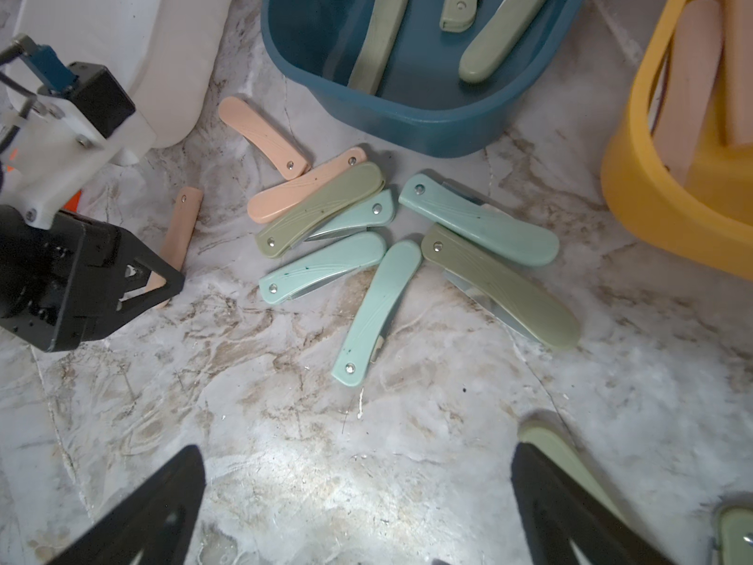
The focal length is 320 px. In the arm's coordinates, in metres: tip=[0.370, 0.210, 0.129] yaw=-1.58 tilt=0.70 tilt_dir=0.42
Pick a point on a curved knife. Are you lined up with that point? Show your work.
Curved knife: pixel (358, 252)
Going straight down, the gripper lands at: (419, 396)
Offset right in the picture ≈ -0.036 m
Offset up in the picture ≈ 0.087 m
Picture right, in the arm's axes = (cos(yaw), sin(yaw)) = (cos(-1.58), sin(-1.58)) = (-0.009, -1.000)
Picture up, in the arm's axes = (-sin(yaw), cos(yaw)) = (1.000, -0.009)
Move = offset right × picture right + offset up × picture up = -0.036 × (-0.009, -1.000) + 0.087 × (1.000, -0.009) = (0.087, 0.035) m
Target = tip + move = (0.370, 0.210) + (0.087, 0.035) = (0.457, 0.245) m
Distance to move = √(0.087² + 0.035²) = 0.094 m
Lined up (within 0.02 m)? 0.094 ≥ 0.02, so no
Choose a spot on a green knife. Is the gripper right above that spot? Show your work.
Green knife: pixel (374, 316)
Going straight down, the gripper lands at: (419, 396)
Offset right in the picture ≈ -0.026 m
Offset up in the picture ≈ 0.047 m
Picture right, in the arm's axes = (cos(yaw), sin(yaw)) = (cos(-1.58), sin(-1.58)) = (-0.009, -1.000)
Picture up, in the arm's axes = (-sin(yaw), cos(yaw)) = (1.000, -0.009)
Move = offset right × picture right + offset up × picture up = -0.026 × (-0.009, -1.000) + 0.047 × (1.000, -0.009) = (0.047, 0.026) m
Target = tip + move = (0.370, 0.210) + (0.047, 0.026) = (0.417, 0.236) m
Distance to move = √(0.047² + 0.026²) = 0.054 m
Lined up (within 0.02 m)? 0.054 ≥ 0.02, so no
